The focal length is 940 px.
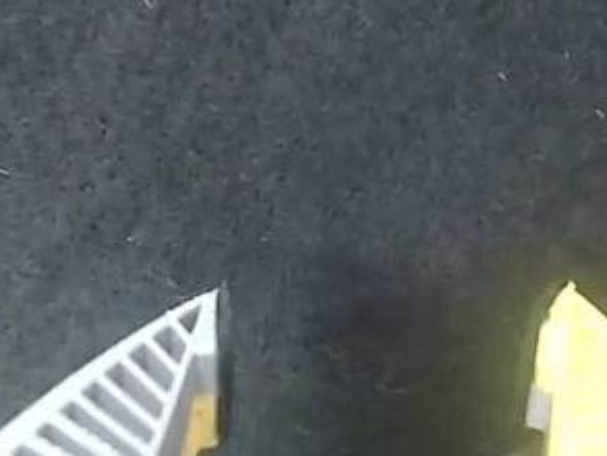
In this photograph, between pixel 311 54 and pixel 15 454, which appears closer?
pixel 15 454

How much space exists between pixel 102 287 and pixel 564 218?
0.236ft

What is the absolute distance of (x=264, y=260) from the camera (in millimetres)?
146

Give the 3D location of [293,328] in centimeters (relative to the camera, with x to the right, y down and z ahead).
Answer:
(-0.2, 1.5, 14.6)

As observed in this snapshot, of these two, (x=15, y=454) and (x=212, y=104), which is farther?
(x=212, y=104)

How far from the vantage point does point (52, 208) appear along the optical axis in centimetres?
14.7

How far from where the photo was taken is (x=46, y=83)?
0.146 m

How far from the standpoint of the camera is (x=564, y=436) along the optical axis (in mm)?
97

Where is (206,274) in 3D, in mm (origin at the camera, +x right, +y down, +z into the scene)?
(-15, 7, 146)

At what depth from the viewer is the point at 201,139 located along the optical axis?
14.6 centimetres

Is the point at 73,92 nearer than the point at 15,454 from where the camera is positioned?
No

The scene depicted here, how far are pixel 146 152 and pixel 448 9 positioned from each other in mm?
52

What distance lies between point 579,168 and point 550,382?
2.00 inches

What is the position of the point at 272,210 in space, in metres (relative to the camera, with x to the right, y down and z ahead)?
(-0.005, -0.003, 0.146)

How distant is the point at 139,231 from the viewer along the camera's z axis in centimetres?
14.6

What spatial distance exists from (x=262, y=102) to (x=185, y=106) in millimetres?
12

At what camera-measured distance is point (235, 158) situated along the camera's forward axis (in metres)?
0.146

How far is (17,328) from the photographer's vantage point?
0.483 ft

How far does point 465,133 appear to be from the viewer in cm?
14.5

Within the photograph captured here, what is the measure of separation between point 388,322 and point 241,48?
0.158 ft

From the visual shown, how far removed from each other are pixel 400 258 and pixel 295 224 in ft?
0.056
